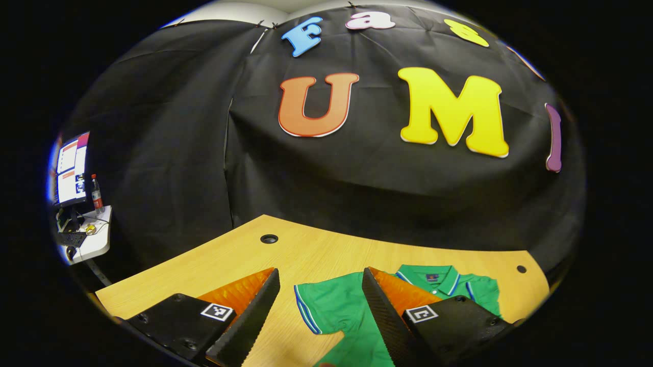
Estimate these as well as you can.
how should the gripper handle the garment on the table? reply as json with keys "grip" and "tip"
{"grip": "gentle pinch on an edge or sleeve", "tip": "lift slowly and keep the fabric flat so it doesn't bunch up"}

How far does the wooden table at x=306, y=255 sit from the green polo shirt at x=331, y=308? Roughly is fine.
190 mm

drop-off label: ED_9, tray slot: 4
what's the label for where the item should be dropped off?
ED_9

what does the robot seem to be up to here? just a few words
probably folding or handling clothing

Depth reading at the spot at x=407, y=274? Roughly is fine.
292 mm

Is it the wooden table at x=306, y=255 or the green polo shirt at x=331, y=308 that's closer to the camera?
the green polo shirt

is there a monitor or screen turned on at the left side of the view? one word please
yes

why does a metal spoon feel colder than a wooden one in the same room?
metal conducts heat away from your hand faster than wood does.

